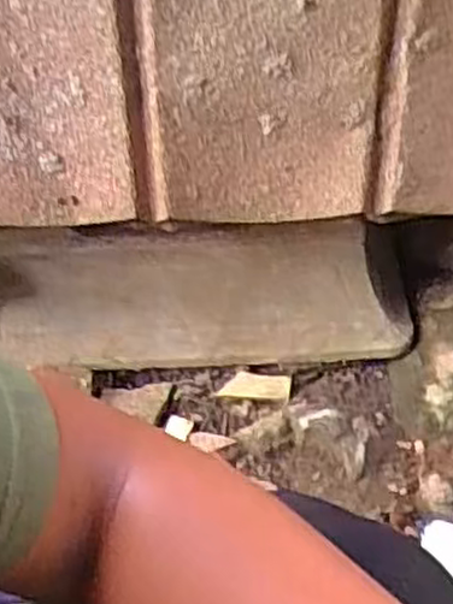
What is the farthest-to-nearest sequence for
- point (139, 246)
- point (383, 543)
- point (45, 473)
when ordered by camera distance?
point (139, 246) → point (383, 543) → point (45, 473)

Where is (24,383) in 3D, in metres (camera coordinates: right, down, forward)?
(-0.077, 0.031, 0.345)

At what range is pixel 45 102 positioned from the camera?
2.445ft

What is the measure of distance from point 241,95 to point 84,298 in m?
0.37

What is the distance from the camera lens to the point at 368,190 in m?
0.78

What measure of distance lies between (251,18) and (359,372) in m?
0.45

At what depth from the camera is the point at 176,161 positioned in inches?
30.13

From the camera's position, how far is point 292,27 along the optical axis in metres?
0.69

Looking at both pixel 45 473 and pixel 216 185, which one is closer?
pixel 45 473

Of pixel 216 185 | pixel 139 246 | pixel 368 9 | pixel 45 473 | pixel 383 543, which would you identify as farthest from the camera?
pixel 139 246

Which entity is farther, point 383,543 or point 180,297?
point 180,297

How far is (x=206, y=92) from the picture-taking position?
721 mm

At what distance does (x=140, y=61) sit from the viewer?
0.71m

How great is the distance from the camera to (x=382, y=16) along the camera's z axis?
0.69 meters

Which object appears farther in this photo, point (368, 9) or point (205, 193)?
point (205, 193)

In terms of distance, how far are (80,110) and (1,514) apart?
0.49 m

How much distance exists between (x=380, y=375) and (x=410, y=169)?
0.998 ft

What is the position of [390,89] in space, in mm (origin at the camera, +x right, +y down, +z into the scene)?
(129, -165, 721)

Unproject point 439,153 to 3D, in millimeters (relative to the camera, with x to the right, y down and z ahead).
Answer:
(181, -125, 775)

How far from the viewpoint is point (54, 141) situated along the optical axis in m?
0.76

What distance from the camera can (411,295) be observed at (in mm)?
1010

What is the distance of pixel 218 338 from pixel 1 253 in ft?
0.83
